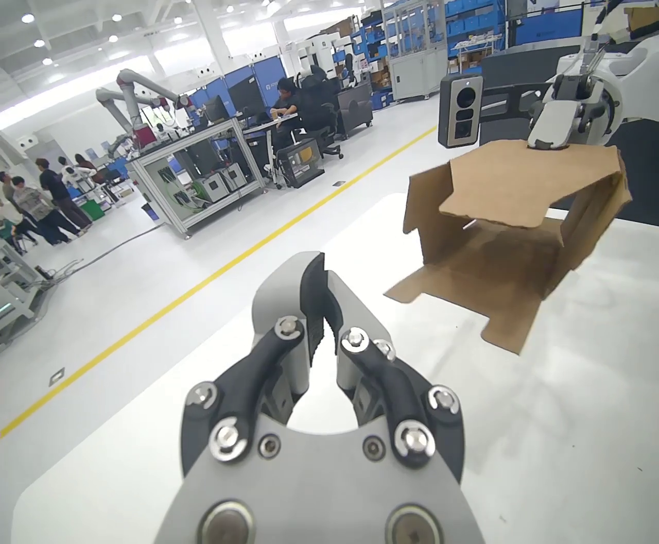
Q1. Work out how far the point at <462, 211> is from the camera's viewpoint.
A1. Approx. 10.8 cm

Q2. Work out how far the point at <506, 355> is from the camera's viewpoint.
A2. Approx. 28.4 cm

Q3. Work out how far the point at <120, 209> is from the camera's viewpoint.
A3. Approx. 514.1 cm

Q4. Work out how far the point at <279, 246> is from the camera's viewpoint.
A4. Approx. 199.0 cm

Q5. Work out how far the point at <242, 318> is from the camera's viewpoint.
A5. Approx. 48.0 cm

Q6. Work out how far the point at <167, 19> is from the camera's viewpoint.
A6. Approx. 457.7 cm

